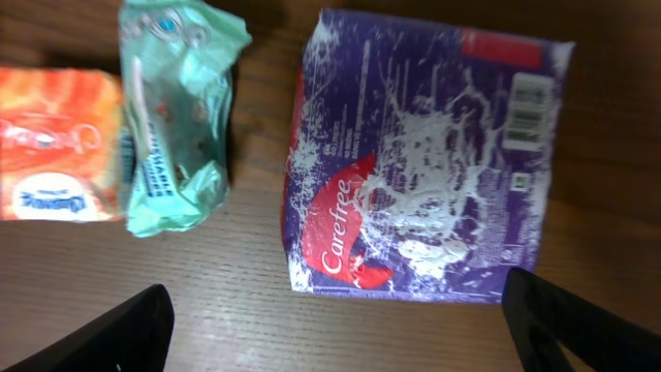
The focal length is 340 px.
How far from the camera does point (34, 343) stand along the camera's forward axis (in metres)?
0.190

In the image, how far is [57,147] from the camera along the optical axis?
15.4 centimetres

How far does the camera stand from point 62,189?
0.155 m

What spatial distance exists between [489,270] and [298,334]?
0.117 meters

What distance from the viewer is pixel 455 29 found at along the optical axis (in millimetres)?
142

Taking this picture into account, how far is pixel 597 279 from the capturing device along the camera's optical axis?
0.719 feet

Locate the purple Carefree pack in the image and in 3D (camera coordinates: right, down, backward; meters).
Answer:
[423,164], at (0.040, -0.008, -0.138)

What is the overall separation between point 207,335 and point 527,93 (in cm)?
21.2

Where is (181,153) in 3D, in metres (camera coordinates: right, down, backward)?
(-0.067, -0.014, -0.153)

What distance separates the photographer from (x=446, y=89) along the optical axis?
140 millimetres

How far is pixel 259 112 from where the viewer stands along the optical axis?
7.42 inches

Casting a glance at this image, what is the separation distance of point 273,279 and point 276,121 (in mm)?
93

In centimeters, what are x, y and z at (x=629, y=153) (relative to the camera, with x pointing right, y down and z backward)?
(19.3, -2.0, -21.2)

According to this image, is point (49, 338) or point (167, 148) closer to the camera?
point (167, 148)

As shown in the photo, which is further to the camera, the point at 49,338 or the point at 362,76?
the point at 49,338

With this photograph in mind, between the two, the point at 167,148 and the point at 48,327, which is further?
the point at 48,327

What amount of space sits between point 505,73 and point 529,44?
19 millimetres

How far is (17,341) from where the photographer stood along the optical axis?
0.189 meters
